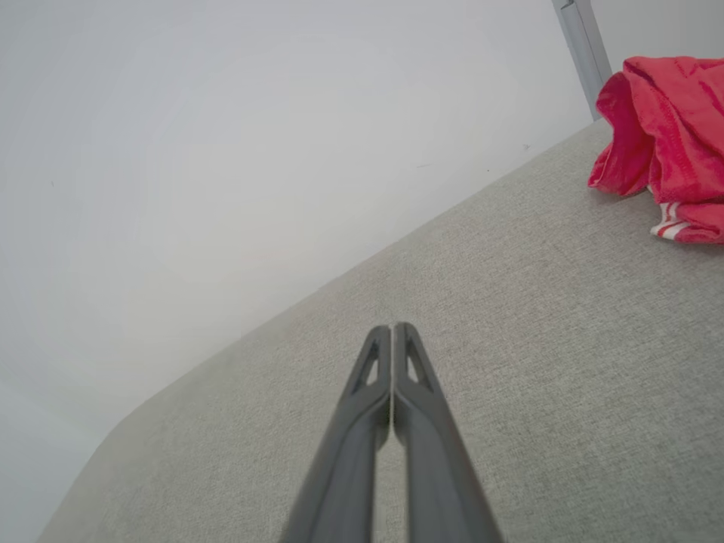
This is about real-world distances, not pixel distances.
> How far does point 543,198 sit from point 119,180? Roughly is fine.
22 inches
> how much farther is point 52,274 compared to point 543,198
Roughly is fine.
12 inches
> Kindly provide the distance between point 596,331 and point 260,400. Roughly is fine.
11 inches
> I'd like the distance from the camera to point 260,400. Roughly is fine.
14 inches
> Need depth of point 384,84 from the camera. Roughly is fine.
21 inches
